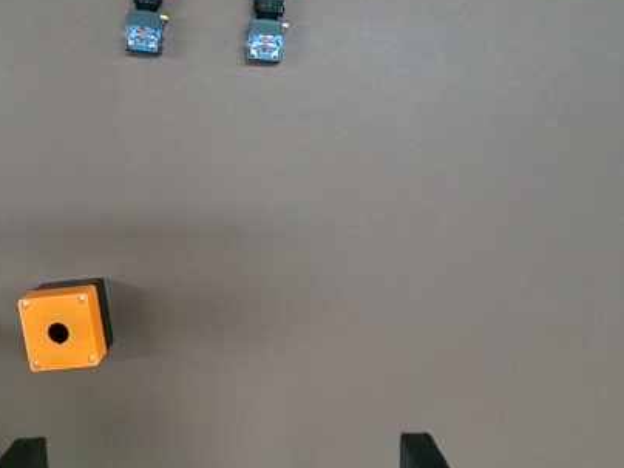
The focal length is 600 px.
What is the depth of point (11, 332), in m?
0.671
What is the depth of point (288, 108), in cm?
62.5
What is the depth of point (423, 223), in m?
0.645
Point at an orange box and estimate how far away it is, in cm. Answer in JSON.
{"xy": [67, 329], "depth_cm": 61.3}
